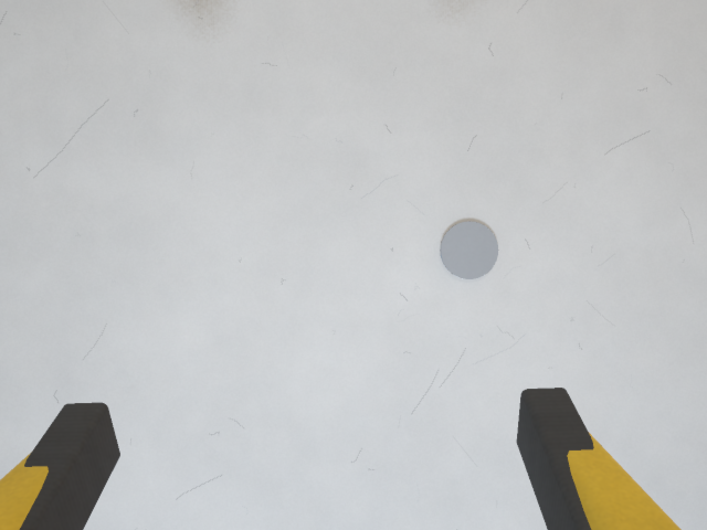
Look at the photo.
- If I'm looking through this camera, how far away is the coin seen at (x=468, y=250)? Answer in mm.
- About 260 millimeters.
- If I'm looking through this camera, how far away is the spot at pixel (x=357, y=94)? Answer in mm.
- About 259 millimeters.
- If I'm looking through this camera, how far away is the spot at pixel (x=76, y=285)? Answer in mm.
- About 257 millimeters.
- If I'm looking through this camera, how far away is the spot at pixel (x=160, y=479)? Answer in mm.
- About 260 millimeters.
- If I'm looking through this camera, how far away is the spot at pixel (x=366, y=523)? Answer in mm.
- About 263 millimeters.
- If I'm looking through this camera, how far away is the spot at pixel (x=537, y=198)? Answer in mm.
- About 263 millimeters.
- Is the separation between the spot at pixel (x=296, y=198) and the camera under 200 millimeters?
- No.
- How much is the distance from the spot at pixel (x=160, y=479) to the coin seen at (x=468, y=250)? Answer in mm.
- About 167 millimeters.
